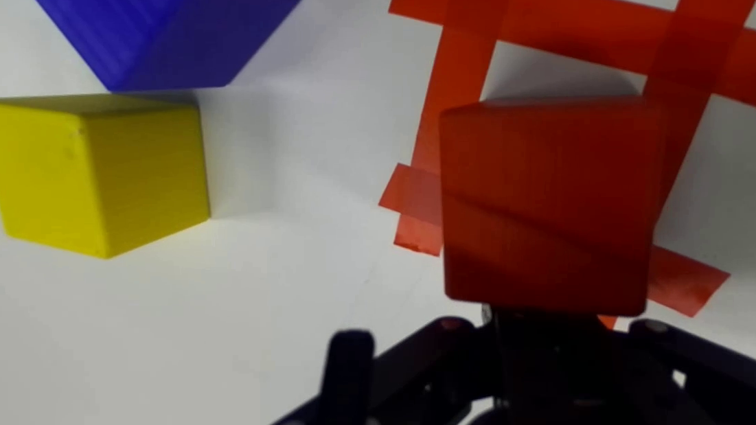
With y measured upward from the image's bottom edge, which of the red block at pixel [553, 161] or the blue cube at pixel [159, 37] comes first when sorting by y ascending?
the red block
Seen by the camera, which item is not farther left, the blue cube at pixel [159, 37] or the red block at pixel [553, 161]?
the red block
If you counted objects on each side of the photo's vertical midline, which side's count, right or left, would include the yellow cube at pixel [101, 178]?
left
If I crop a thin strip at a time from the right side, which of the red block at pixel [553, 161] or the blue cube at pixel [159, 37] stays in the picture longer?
the blue cube
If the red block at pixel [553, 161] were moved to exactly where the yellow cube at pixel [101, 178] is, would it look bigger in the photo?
no
